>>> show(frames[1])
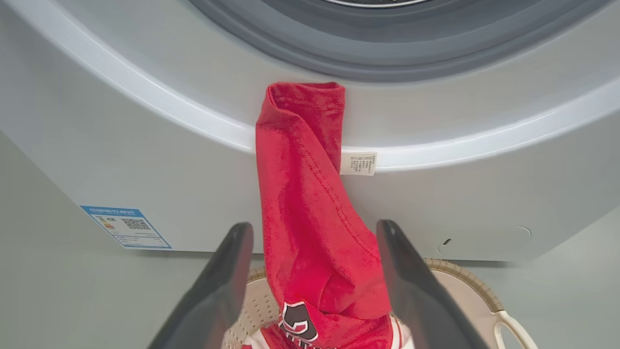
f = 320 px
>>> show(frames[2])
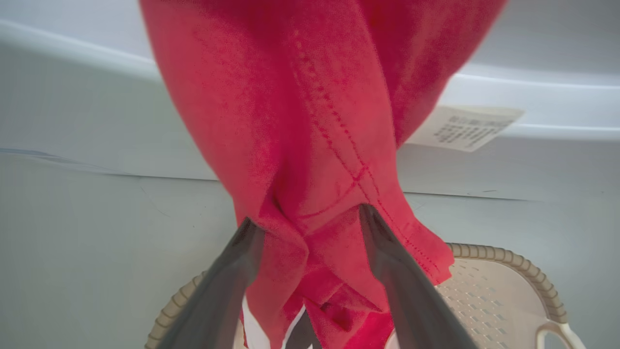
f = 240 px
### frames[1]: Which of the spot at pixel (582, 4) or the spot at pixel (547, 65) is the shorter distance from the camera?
the spot at pixel (582, 4)

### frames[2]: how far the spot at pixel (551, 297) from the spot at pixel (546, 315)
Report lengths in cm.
1.6 centimeters

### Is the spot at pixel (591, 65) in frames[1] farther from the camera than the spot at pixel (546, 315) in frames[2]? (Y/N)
Y

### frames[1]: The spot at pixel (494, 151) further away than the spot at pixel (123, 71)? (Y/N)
Y

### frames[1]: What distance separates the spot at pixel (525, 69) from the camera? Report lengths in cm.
20.2 centimeters

